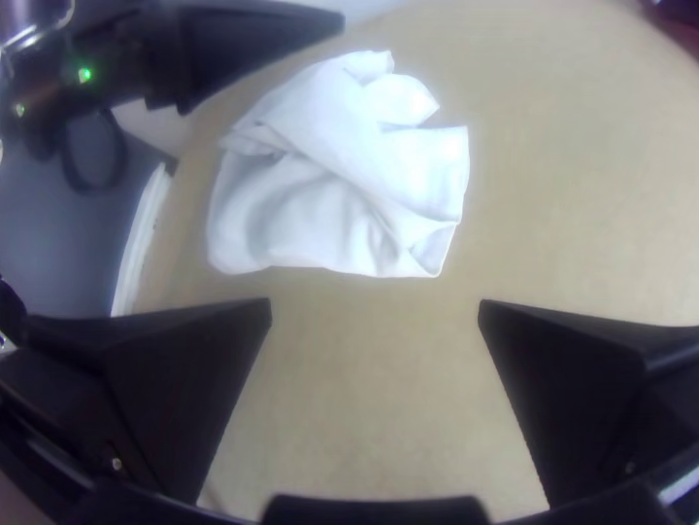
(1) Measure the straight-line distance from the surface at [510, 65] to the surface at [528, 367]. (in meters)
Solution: roughly 0.279 m
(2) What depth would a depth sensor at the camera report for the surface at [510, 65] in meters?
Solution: roughly 0.237 m
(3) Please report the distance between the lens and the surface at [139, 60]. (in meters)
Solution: roughly 0.099 m
